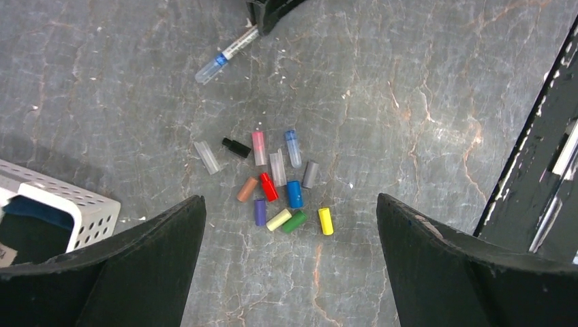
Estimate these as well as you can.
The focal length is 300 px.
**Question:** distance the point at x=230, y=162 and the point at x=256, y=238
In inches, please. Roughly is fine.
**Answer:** About 4 in, straight-line.

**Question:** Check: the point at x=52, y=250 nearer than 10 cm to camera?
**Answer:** No.

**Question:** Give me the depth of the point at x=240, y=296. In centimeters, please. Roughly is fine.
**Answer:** 36 cm, roughly.

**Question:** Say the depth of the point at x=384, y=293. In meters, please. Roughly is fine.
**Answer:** 0.36 m, roughly.

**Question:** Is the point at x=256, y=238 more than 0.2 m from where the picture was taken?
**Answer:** Yes.

